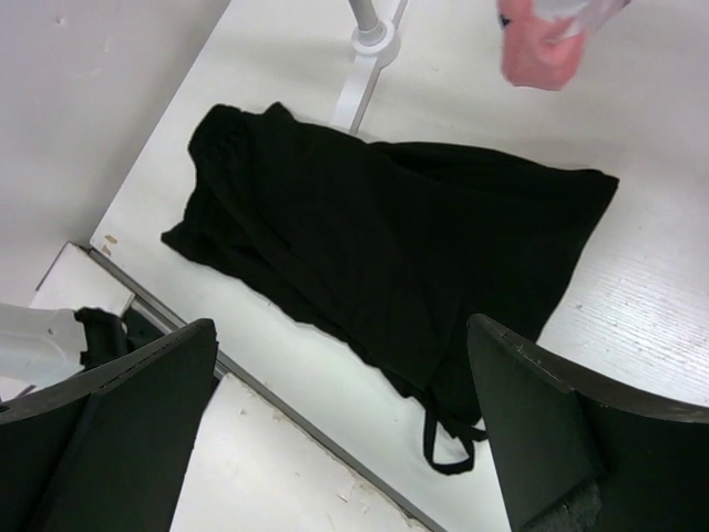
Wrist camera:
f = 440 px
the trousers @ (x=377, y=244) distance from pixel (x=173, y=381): 31.7 cm
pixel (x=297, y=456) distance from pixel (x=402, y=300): 21.3 cm
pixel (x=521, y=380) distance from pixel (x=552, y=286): 30.1 cm
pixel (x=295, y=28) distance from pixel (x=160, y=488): 65.4 cm
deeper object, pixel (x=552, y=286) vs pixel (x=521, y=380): pixel (x=552, y=286)
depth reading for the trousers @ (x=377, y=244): 41.9 cm
